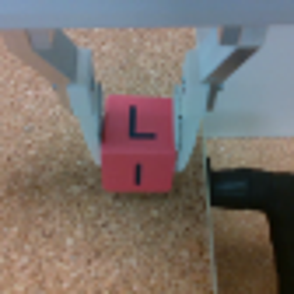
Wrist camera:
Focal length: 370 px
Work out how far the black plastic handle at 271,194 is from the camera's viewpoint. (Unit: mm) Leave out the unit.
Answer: 271
